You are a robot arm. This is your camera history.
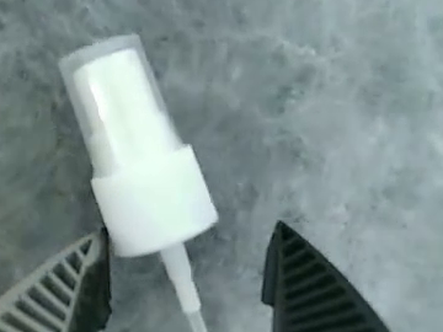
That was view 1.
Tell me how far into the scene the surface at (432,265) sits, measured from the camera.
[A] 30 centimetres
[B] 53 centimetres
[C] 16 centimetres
C
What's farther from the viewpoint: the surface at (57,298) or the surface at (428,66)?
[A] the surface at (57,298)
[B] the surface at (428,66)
B
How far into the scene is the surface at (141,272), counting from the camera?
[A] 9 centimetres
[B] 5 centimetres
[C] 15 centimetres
C
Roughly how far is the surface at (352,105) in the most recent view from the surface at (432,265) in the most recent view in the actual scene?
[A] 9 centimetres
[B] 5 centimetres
B
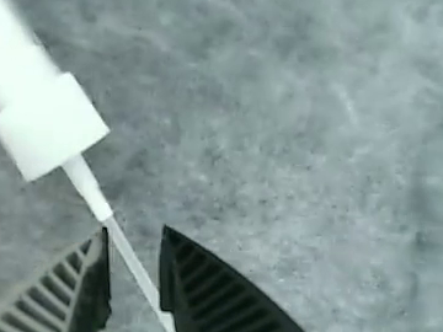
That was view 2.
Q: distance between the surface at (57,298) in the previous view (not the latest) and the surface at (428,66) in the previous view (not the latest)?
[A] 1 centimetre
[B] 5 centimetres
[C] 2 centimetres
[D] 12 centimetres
D
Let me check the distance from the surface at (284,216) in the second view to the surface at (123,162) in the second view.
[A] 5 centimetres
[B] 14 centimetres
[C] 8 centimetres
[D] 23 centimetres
A
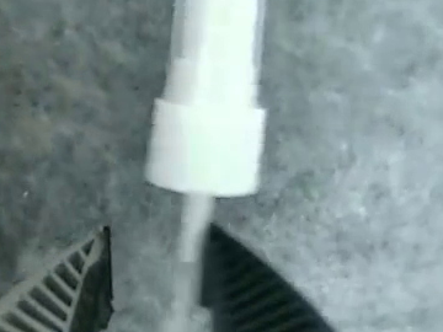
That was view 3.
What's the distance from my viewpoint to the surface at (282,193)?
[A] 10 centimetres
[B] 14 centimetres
B
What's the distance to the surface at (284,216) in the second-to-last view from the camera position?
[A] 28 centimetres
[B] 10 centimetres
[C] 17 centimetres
C
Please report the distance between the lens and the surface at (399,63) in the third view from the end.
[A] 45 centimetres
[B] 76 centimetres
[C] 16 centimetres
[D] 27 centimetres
C
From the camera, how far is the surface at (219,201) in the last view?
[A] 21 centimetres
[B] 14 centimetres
B
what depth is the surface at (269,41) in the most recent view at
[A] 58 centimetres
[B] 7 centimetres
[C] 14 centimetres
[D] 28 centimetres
C
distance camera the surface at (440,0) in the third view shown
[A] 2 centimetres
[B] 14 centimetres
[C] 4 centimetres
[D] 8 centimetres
B
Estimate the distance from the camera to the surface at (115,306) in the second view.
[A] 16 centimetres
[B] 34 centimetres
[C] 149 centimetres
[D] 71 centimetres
A
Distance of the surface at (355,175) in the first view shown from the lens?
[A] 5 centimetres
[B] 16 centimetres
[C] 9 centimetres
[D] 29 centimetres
B
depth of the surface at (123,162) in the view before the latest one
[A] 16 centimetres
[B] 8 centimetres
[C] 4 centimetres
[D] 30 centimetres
A
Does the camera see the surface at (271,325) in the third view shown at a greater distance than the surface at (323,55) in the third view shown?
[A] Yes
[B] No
B
